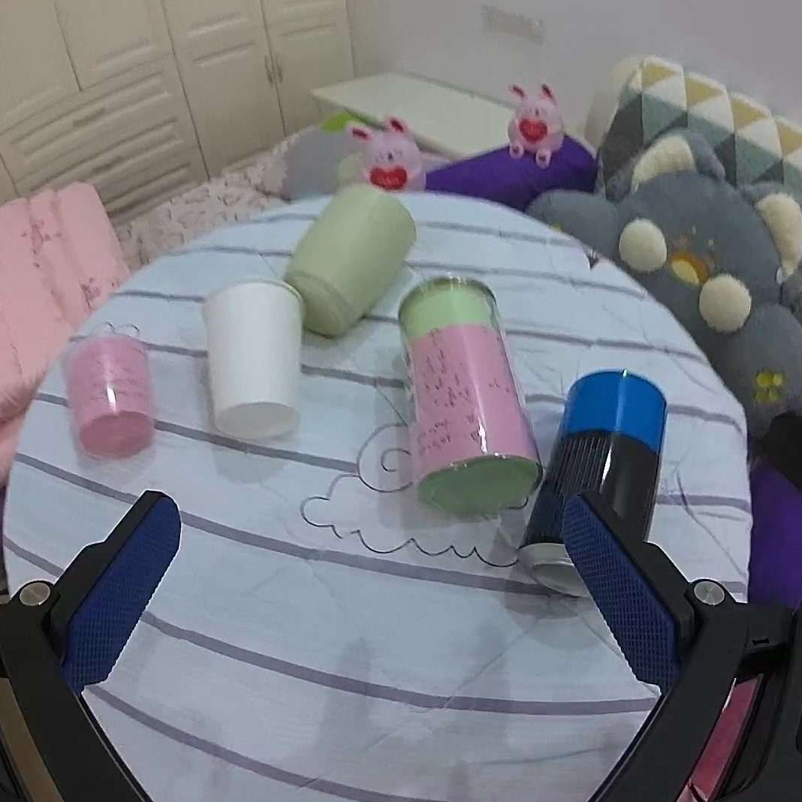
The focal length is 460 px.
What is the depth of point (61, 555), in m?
0.24
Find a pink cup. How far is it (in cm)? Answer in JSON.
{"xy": [109, 384], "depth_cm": 27.0}
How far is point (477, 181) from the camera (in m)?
0.76
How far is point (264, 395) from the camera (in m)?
0.26
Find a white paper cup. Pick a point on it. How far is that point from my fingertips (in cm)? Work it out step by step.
Where the fingertips would meet: pixel (367, 482), depth ≈ 13.1 cm
White paper cup: pixel (255, 319), depth ≈ 28.1 cm
Ahead = object depth - fingertip depth = 28.1 - 13.1 = 15.0 cm
Right of the fingertips ≈ -7.0 cm
Down from the fingertips ≈ -6.1 cm
Total distance = √(ahead² + right² + down²) = √(15.0² + (-7.0)² + (-6.1)²) = 17.6 cm
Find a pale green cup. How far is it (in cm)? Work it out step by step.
Position in the image: (351, 254)
Opposite edges: (309, 228), (387, 290)
Apparent size = √((387 - 309)² + (290 - 228)²) = 100 px
Physical size ≈ 7.4 cm
Depth = focal length · physical size / apparent size = 460 · 7.4 / 100 = 34.0 cm
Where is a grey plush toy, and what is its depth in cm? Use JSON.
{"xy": [718, 251], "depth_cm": 58.4}
